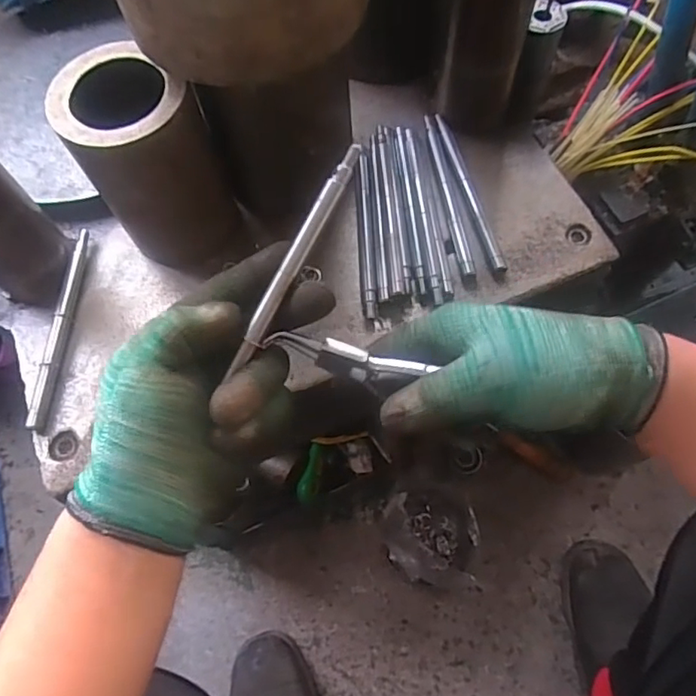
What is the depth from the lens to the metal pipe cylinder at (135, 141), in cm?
40.3
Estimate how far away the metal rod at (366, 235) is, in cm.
44.4
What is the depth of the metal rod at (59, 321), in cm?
42.3
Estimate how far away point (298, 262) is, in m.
0.29
